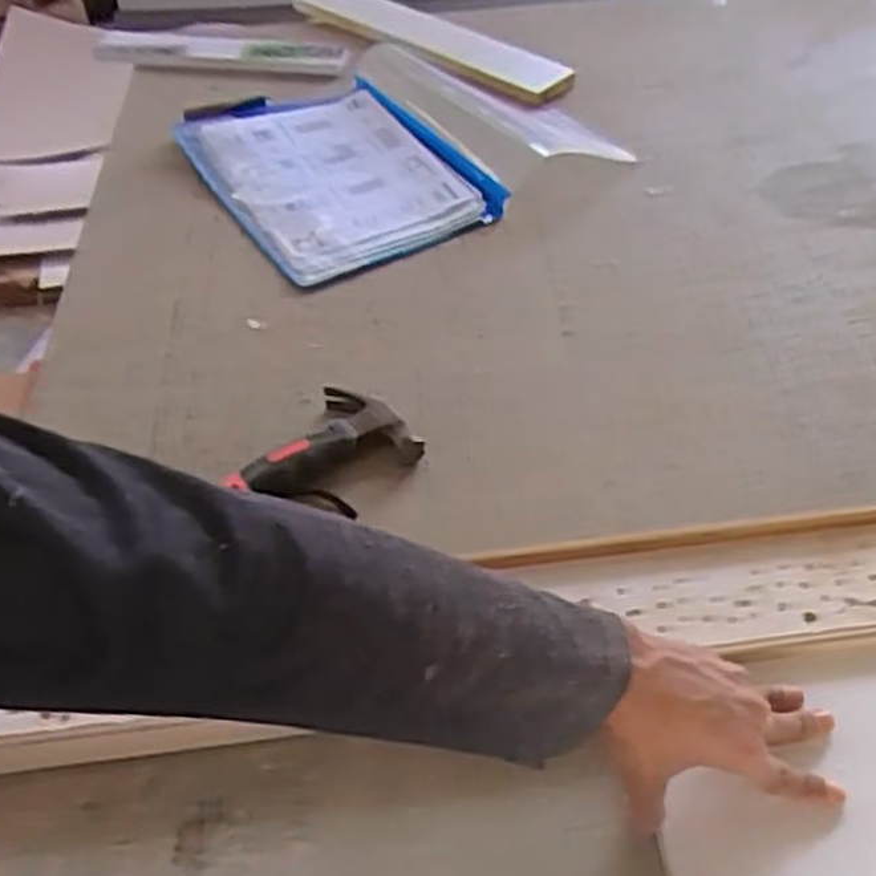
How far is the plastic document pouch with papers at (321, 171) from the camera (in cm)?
114.3
